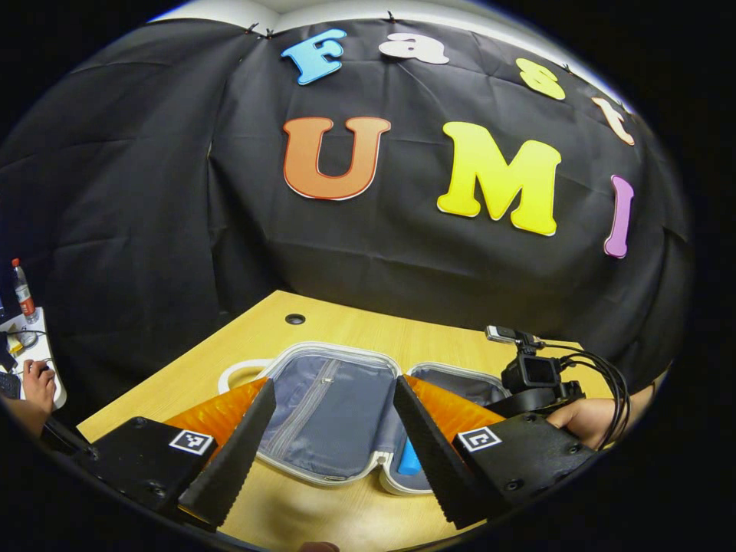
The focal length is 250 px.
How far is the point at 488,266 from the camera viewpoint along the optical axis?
0.570m

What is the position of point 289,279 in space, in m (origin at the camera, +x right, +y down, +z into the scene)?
(-0.231, 0.011, 0.690)

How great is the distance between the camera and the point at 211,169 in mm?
560

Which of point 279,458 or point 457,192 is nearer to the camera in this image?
point 279,458

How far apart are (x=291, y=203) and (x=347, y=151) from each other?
0.221 metres

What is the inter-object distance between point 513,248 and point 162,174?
952 millimetres

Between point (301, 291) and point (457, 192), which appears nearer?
point (457, 192)

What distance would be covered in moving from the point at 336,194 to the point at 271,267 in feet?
1.024

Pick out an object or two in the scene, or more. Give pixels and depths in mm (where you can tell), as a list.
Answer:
- suitcase (340, 349): 383 mm
- table (309, 513)

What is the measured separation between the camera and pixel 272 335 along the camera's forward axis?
19.15 inches

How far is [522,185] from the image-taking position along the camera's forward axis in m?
0.482

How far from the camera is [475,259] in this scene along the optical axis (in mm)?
571

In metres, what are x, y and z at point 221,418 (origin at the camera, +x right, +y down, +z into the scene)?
(-0.064, 0.074, 0.077)

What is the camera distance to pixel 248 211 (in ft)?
2.037

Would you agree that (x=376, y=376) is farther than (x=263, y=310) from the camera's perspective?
No

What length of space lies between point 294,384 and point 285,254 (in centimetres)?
45.0

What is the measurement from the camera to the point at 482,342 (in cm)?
58.3

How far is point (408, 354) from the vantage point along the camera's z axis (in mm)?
503
